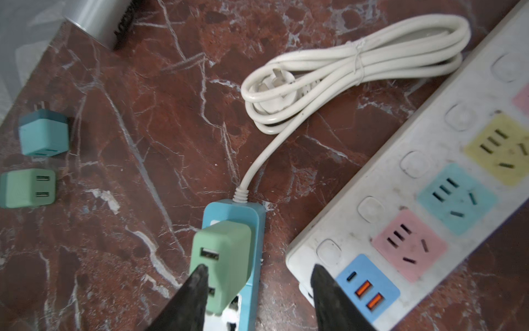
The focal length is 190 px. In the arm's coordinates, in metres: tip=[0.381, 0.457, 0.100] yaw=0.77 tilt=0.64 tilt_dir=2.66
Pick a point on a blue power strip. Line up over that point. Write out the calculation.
Blue power strip: pixel (254, 223)
Spot straight below the gripper: (276, 236)
Offset right in the image ≈ -0.012 m
Offset up in the image ≈ 0.015 m
Image right, in the arm's axes = (cos(yaw), sin(yaw)) = (cos(0.77), sin(0.77)) = (0.718, 0.696)
Image up, in the arm's axes = (-sin(yaw), cos(yaw)) = (-0.696, 0.718)
Move = offset right × image right + offset up × image up = -0.012 × (0.718, 0.696) + 0.015 × (-0.696, 0.718) = (-0.019, 0.002) m
Target = tip + move = (0.381, 0.457) + (-0.019, 0.002) = (0.362, 0.459) m
Distance to move = √((-0.019)² + 0.002²) = 0.019 m
Lined up before moving (within 0.02 m)? 0.019 < 0.02, so yes
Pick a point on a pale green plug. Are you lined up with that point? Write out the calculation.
Pale green plug: pixel (220, 258)
Spot straight below the gripper: (276, 236)
Offset right in the image ≈ -0.021 m
Offset up in the image ≈ 0.004 m
Image right, in the arm's axes = (cos(yaw), sin(yaw)) = (cos(0.77), sin(0.77)) = (0.718, 0.696)
Image up, in the arm's axes = (-sin(yaw), cos(yaw)) = (-0.696, 0.718)
Move = offset right × image right + offset up × image up = -0.021 × (0.718, 0.696) + 0.004 × (-0.696, 0.718) = (-0.018, -0.012) m
Target = tip + move = (0.381, 0.457) + (-0.018, -0.012) = (0.363, 0.445) m
Distance to move = √((-0.018)² + (-0.012)²) = 0.022 m
Lined up (within 0.02 m)? 0.022 ≥ 0.02, so no
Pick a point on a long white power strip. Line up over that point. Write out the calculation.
Long white power strip: pixel (429, 171)
Spot straight below the gripper: (276, 236)
Offset right in the image ≈ 0.112 m
Offset up in the image ≈ 0.050 m
Image right, in the arm's axes = (cos(yaw), sin(yaw)) = (cos(0.77), sin(0.77)) = (0.718, 0.696)
Image up, in the arm's axes = (-sin(yaw), cos(yaw)) = (-0.696, 0.718)
Move = offset right × image right + offset up × image up = 0.112 × (0.718, 0.696) + 0.050 × (-0.696, 0.718) = (0.046, 0.114) m
Target = tip + move = (0.381, 0.457) + (0.046, 0.114) = (0.427, 0.571) m
Distance to move = √(0.046² + 0.114²) = 0.123 m
Lined up before moving (within 0.02 m)? 0.123 ≥ 0.02, so no
